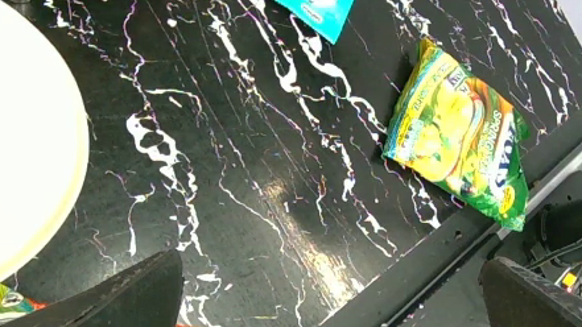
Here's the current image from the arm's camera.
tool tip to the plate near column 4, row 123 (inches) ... 11
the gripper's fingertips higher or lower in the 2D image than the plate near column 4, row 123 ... lower
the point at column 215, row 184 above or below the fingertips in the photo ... above
